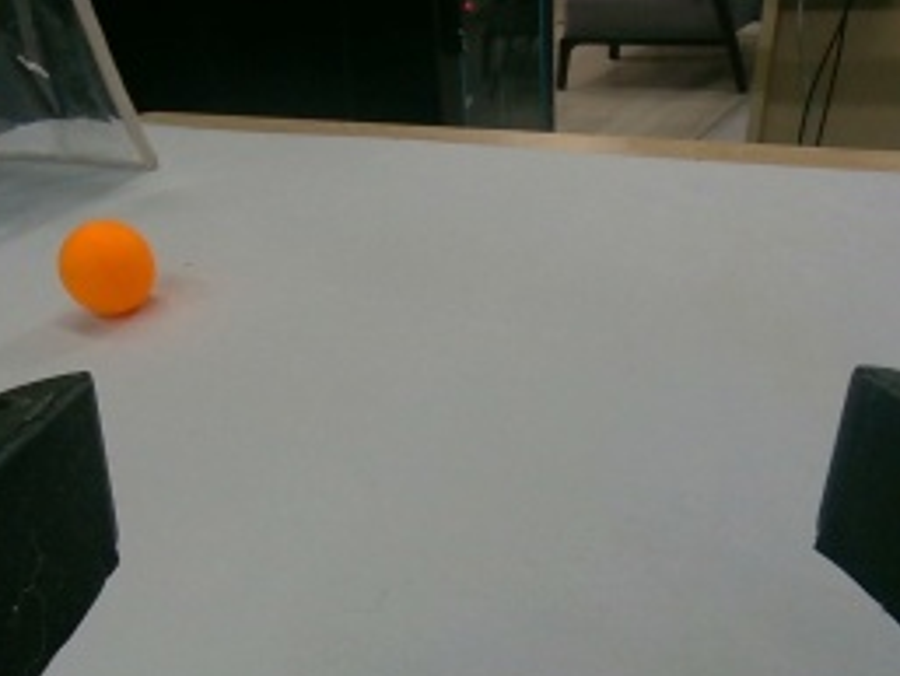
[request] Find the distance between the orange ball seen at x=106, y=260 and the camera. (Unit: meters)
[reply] Somewhere near 0.317 meters.
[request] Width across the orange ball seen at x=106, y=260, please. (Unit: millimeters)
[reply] Probably around 38 millimeters.
